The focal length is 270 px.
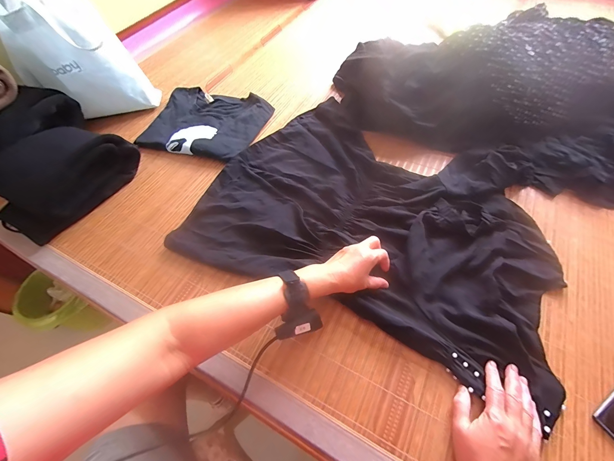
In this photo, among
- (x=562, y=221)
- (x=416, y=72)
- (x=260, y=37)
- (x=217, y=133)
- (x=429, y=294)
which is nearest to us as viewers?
(x=429, y=294)

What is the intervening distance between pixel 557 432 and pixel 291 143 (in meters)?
0.709

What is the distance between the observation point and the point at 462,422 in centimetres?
35.4

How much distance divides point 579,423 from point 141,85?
115.1 cm

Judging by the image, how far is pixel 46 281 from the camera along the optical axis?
976 mm

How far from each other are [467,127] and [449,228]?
0.276 metres

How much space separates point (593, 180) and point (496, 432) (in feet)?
1.881

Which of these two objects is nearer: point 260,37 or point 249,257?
point 249,257

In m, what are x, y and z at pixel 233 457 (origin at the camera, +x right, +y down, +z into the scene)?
(-0.132, 0.408, 0.479)

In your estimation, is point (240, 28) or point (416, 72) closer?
point (416, 72)

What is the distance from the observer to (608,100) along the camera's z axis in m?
0.631

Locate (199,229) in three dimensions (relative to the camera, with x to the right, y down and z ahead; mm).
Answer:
(-222, -1, 549)

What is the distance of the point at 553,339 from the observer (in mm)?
427

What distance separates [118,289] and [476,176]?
0.764 meters

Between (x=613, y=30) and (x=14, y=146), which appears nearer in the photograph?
(x=14, y=146)

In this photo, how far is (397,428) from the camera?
1.231 ft

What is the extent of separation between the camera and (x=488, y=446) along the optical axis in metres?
0.326

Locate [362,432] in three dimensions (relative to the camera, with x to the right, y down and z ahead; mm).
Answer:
(79, 283, 374)

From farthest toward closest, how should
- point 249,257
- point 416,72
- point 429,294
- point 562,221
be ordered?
point 416,72, point 562,221, point 249,257, point 429,294

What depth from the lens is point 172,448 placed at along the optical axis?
46.5 centimetres

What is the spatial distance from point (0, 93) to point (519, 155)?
1.120m

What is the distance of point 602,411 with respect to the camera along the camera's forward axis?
37.2 cm

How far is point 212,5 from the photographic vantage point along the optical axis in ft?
3.688
